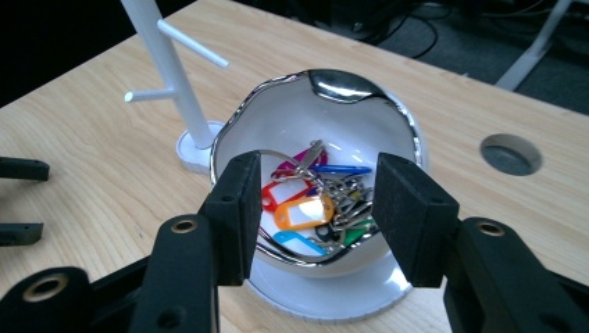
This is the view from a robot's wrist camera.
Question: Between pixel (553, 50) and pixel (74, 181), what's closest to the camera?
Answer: pixel (74, 181)

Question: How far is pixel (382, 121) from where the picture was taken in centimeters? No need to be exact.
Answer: 19

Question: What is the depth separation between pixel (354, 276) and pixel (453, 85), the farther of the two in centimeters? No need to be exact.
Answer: 13

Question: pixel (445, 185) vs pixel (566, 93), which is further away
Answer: pixel (566, 93)

